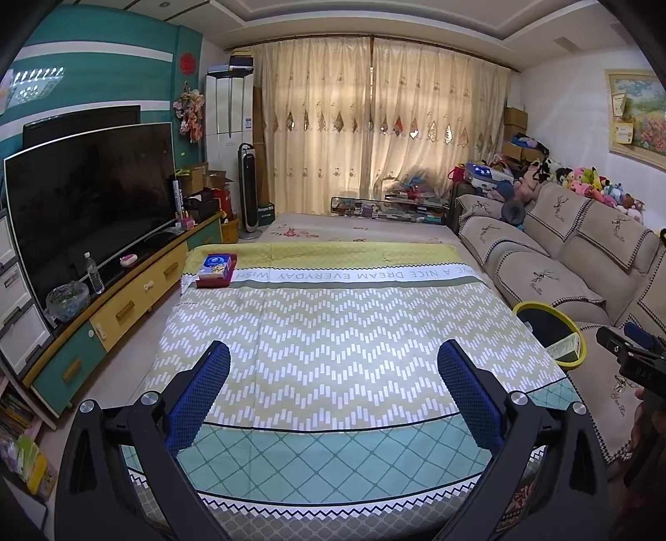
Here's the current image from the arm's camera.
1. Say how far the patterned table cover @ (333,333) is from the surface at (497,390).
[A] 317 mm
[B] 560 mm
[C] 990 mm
[A]
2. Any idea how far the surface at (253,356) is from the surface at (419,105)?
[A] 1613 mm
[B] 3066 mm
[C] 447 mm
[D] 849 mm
[B]
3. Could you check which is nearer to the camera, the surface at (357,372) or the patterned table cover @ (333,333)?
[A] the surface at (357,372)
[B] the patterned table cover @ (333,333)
[A]
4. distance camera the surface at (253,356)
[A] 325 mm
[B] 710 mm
[A]
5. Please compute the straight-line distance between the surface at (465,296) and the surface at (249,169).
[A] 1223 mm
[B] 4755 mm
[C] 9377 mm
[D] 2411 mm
[D]
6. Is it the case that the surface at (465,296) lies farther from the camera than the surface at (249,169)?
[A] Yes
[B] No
[B]
